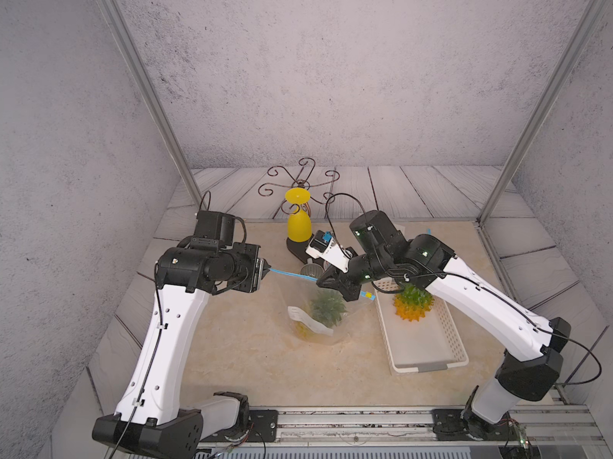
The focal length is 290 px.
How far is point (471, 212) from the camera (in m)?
1.249
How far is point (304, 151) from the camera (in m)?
1.032
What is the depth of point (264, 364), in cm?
85.8
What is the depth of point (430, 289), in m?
0.470
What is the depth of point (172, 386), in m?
0.397
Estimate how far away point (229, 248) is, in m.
0.550
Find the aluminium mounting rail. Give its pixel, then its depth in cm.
(315, 426), 75.9 cm
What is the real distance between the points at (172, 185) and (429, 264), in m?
0.940
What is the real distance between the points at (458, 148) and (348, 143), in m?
0.389
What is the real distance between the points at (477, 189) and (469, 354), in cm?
67.5
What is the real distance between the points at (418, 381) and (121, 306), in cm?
82.3
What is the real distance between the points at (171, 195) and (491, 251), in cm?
123.6
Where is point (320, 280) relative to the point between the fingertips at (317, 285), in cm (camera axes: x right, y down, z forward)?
0.8, -1.4, -2.1
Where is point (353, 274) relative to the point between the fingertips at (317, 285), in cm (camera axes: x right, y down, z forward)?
7.4, -3.3, -8.1
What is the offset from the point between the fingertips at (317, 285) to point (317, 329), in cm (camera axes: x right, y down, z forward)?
-0.4, 13.0, 10.6
